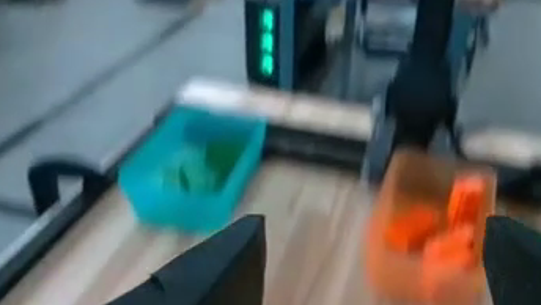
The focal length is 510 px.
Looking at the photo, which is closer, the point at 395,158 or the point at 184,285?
the point at 184,285

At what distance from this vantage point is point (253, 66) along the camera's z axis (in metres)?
2.849

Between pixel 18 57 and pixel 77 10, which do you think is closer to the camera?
pixel 18 57

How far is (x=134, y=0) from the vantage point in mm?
4127

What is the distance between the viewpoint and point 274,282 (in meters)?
0.545

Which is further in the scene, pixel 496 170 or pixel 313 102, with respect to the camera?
pixel 313 102

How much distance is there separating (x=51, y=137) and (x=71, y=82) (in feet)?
1.906

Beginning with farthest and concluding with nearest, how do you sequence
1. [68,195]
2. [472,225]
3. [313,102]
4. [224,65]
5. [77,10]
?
[77,10]
[224,65]
[313,102]
[68,195]
[472,225]

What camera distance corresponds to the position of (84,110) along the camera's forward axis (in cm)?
268.0

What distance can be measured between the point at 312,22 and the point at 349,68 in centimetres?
48.9

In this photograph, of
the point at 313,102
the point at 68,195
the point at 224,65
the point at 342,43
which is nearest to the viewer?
the point at 68,195

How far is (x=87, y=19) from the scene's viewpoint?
3.744 metres

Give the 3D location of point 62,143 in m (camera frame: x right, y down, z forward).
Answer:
(-0.921, -0.038, 2.421)

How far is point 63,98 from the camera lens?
9.171 feet

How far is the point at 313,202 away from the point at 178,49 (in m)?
2.858

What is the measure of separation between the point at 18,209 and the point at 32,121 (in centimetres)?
69.0

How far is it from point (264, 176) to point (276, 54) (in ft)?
6.913

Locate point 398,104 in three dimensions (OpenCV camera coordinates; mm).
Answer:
(165, -61, 639)

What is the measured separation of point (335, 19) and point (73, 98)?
1.503m

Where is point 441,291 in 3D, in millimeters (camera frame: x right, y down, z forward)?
(171, 140, 493)

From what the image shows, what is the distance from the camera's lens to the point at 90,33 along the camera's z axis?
11.673ft

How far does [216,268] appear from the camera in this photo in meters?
0.079

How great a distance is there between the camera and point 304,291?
0.533 meters
